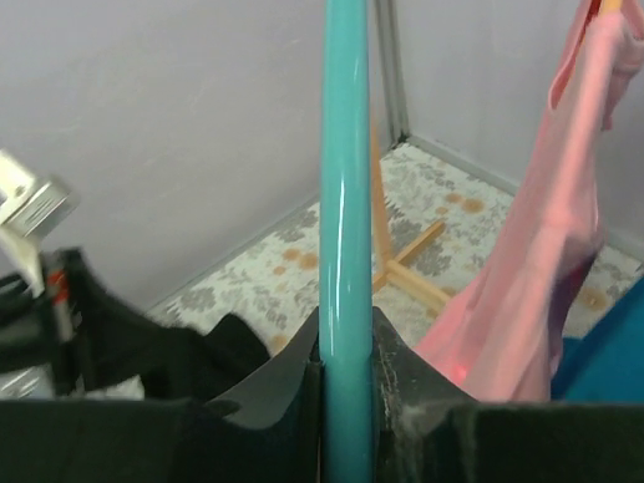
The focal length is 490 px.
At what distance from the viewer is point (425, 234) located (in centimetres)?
80.2

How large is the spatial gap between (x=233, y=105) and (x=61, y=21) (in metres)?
0.26

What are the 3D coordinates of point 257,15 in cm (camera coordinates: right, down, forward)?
(-9.8, -34.3, 75.1)

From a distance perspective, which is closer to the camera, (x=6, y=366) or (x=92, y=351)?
(x=6, y=366)

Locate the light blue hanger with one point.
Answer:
[346, 135]

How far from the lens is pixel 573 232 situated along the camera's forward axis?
22.7cm

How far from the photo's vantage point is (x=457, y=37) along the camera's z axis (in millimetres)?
797

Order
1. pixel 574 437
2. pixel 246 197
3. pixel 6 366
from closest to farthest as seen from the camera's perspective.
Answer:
pixel 574 437 < pixel 6 366 < pixel 246 197

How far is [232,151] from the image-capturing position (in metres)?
0.84

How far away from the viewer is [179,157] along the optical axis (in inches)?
31.09

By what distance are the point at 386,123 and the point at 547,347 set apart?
0.85m

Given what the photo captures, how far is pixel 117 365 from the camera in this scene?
0.37 metres

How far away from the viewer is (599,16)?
264mm

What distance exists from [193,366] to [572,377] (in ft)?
0.98

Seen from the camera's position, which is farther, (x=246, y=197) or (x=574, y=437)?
(x=246, y=197)

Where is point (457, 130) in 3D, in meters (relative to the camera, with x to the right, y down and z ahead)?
(0.261, -0.214, 0.927)

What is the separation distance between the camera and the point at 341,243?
0.11m
